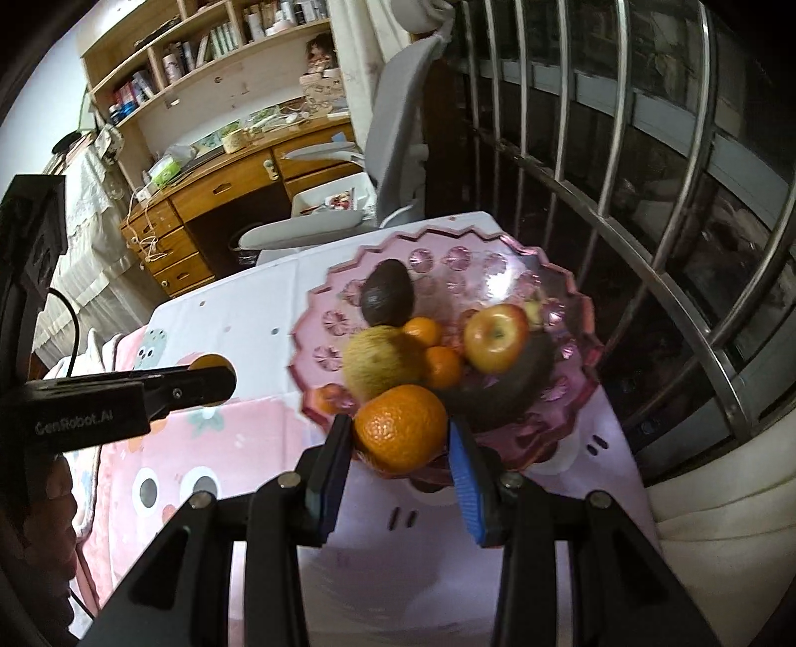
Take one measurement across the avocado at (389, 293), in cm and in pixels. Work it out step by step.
True size ≈ 5.4 cm
Endpoints: (359, 293), (414, 293)
Size in the image = 414 − 359 = 55 px
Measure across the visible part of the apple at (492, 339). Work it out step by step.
True size ≈ 6.3 cm
Endpoints: (477, 370), (510, 304)
Size in the image = √((510 − 477)² + (370 − 304)²) = 74 px
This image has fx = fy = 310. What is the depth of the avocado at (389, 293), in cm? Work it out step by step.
Distance = focal length × true size / size in the image = 310 × 5.4 / 55 = 30.4 cm
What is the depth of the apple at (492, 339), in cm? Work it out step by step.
Distance = focal length × true size / size in the image = 310 × 6.3 / 74 = 26.4 cm
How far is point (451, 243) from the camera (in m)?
0.331
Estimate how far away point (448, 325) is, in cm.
32.8
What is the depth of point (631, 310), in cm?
32.0
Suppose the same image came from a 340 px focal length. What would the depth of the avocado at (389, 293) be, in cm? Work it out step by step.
Distance = focal length × true size / size in the image = 340 × 5.4 / 55 = 33.4 cm
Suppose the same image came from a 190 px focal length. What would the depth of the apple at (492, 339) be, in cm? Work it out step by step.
Distance = focal length × true size / size in the image = 190 × 6.3 / 74 = 16.2 cm
